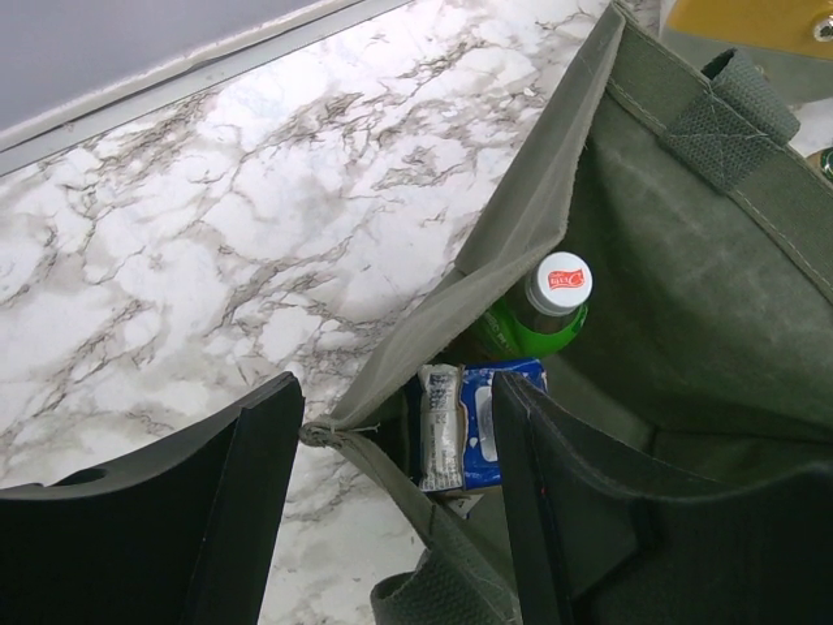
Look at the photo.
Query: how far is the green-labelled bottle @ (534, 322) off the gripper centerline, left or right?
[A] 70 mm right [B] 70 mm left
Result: A
